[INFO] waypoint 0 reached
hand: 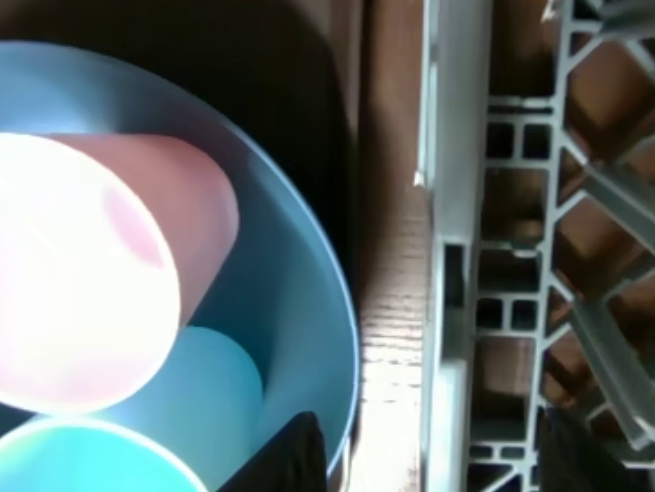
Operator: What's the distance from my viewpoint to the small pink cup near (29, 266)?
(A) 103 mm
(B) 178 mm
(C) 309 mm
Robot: B
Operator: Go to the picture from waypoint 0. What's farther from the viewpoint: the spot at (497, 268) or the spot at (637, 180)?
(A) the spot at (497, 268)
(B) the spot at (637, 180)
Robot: A
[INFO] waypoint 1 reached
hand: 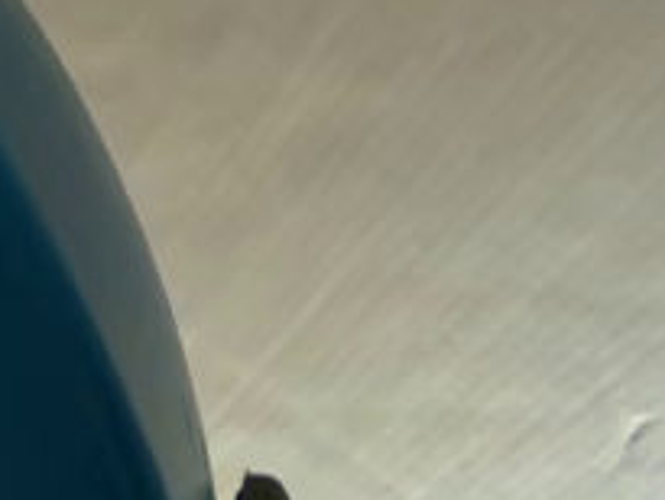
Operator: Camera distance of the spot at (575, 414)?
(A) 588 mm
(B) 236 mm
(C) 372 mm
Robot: C
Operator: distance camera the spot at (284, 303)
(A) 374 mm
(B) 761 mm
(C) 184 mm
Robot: A
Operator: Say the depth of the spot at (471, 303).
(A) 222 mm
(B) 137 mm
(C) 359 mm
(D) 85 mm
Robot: C
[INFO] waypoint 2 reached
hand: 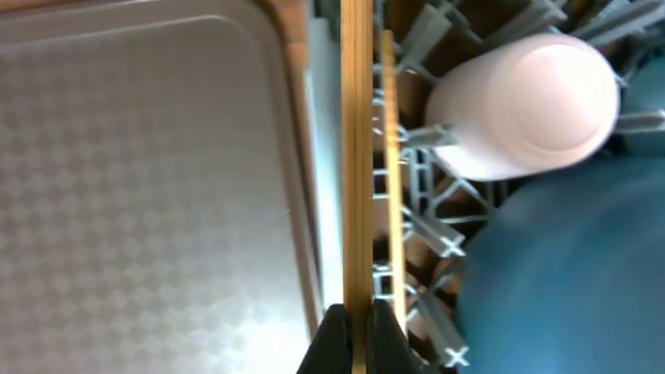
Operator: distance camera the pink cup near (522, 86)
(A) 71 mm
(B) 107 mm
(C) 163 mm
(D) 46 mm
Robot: C
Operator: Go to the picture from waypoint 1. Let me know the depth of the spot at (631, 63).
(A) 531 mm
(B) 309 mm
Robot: B
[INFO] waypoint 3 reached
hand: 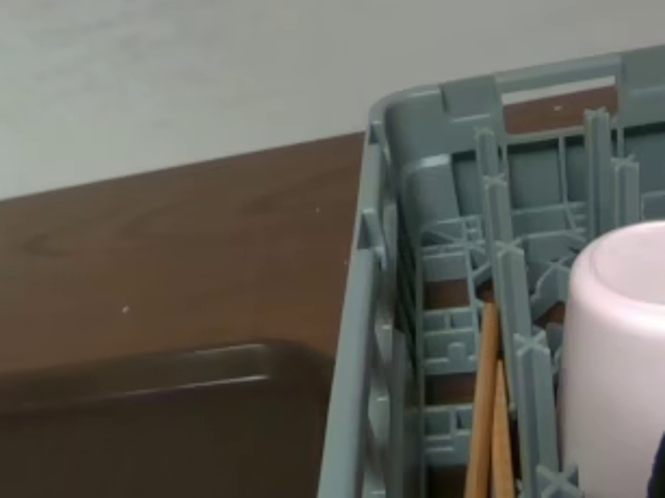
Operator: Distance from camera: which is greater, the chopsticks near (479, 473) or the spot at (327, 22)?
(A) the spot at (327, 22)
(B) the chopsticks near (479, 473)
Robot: A
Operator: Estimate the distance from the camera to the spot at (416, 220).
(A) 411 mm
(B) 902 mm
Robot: A
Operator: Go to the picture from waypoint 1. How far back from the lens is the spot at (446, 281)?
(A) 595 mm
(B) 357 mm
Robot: B
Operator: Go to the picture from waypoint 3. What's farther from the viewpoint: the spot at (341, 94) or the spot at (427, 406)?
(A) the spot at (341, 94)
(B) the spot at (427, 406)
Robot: A
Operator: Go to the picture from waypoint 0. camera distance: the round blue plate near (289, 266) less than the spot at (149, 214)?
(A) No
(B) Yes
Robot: A
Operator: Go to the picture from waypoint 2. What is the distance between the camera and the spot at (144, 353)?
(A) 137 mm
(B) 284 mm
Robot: B
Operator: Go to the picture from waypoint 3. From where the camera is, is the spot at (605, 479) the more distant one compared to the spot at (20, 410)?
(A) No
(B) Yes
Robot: A
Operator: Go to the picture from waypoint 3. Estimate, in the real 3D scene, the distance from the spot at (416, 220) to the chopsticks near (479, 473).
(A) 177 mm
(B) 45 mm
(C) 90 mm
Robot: A
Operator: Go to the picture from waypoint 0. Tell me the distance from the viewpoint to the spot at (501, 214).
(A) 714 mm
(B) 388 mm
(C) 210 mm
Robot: C
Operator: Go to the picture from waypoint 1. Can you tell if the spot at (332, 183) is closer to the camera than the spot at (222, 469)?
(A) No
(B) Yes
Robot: B
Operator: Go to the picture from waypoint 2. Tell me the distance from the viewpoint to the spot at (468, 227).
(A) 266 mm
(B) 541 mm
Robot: A
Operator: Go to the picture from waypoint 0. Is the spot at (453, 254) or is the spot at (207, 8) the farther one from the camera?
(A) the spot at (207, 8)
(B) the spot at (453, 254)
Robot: A
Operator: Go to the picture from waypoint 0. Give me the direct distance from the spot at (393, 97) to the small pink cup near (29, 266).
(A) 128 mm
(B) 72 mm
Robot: A
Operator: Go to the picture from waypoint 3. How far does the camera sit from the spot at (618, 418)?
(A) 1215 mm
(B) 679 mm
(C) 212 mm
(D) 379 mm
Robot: C
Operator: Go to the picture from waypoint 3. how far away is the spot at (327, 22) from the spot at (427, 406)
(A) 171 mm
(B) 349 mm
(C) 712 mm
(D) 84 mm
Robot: B
